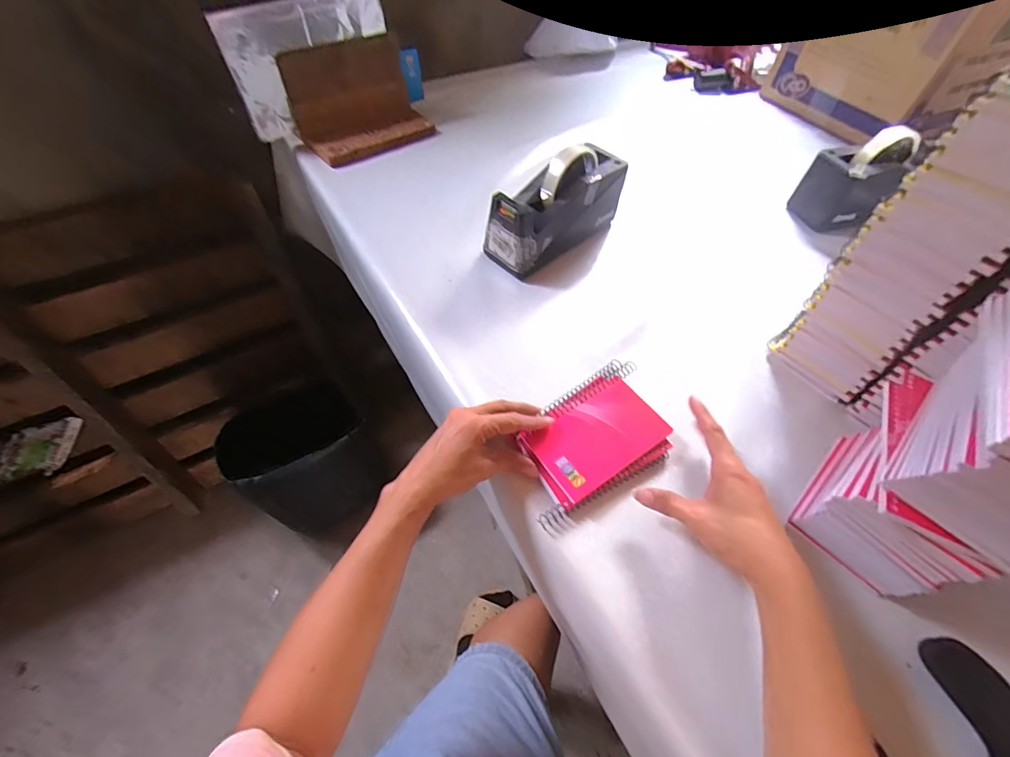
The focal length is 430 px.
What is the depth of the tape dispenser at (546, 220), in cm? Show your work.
Opposite edges: (483, 251), (626, 162)
Actual size ≈ 22.3 cm
Apparent size = √((626 - 483)² + (251 - 162)²) = 168 px
Distance = focal length × actual size / apparent size = 430 × 22.3 / 168 = 57.1 cm
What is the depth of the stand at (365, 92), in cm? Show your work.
Opposite edges: (291, 116), (404, 80)
Actual size ≈ 19.8 cm
Apparent size = √((404 - 291)² + (116 - 80)²) = 119 px
Distance = focal length × actual size / apparent size = 430 × 19.8 / 119 = 71.5 cm
